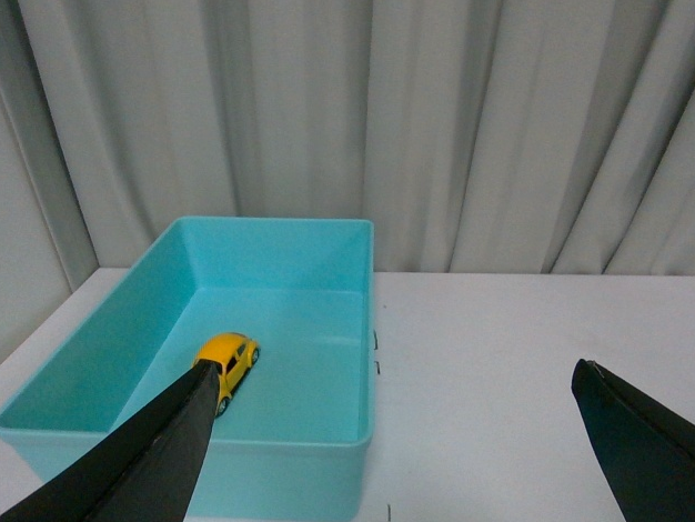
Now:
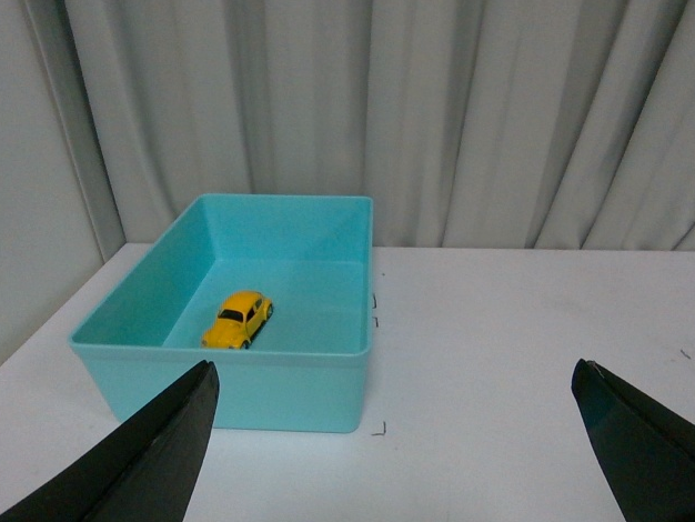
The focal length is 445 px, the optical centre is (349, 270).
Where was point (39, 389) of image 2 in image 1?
hidden
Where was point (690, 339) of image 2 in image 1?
out of view
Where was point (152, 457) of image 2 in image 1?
on the gripper
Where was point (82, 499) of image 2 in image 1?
on the gripper
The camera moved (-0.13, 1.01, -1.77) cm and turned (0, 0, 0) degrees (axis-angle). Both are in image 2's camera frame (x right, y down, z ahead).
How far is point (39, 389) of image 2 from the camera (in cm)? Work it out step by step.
In image 1: hidden, so can't triangulate
Depth ≈ 42.9 cm
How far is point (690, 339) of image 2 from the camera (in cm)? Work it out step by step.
In image 1: out of view, so can't triangulate
Depth ≈ 50.9 cm
